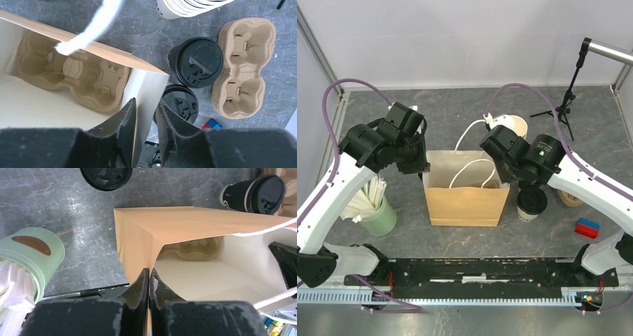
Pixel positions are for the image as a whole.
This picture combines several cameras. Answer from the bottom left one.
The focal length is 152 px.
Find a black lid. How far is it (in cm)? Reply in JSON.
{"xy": [106, 175], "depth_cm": 28.2}
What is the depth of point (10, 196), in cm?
29.1
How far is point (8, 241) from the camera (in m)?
0.23
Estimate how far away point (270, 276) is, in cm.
24.4
